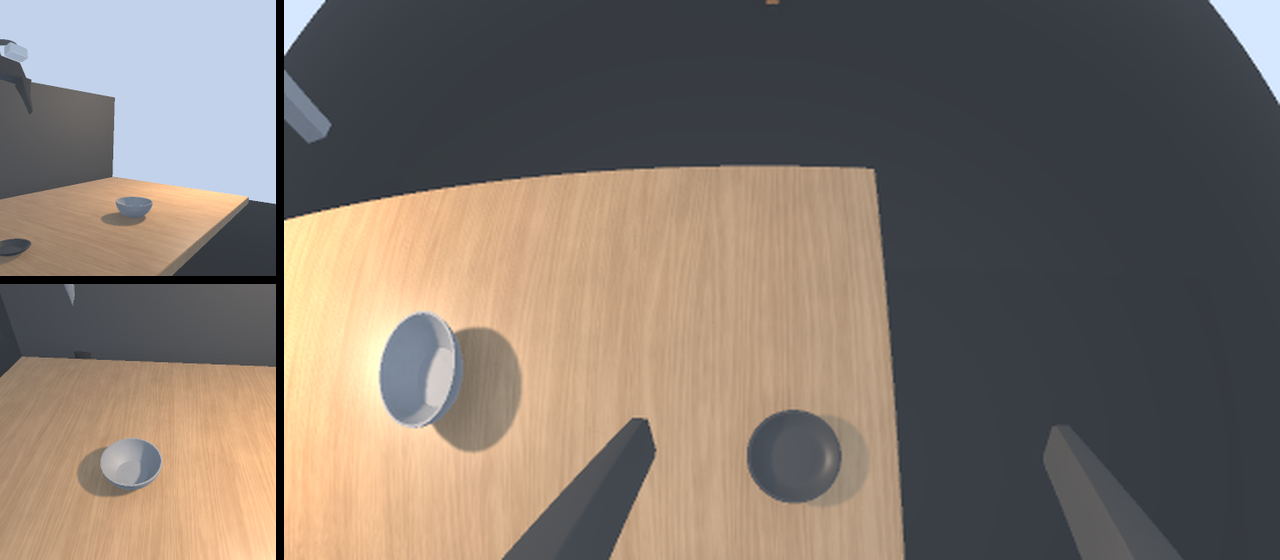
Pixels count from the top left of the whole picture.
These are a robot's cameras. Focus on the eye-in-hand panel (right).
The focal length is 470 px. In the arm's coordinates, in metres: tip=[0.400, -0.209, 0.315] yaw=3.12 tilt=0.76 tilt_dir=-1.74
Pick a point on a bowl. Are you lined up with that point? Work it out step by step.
Bowl: at (793, 455)
Where the gripper would land if it went straight down: (800, 461)
Error right in the image ≈ -0.006 m
Error up in the image ≈ 0.004 m
Image right, in the arm's axes = (cos(yaw), sin(yaw)) = (cos(3.12), sin(3.12)) = (-1.000, 0.022)
Image up, in the arm's axes = (-sin(yaw), cos(yaw)) = (-0.022, -1.000)
Move = error right × image right + error up × image up = -0.006 × (-1.000, 0.022) + 0.004 × (-0.022, -1.000) = (0.006, -0.004) m
New position = tip + move = (0.400, -0.209) + (0.006, -0.004) = (0.406, -0.213) m
Distance to move = √(0.006² + (-0.004)²) = 0.007 m
Lined up (within 0.02 m)? 0.007 < 0.02, so yes
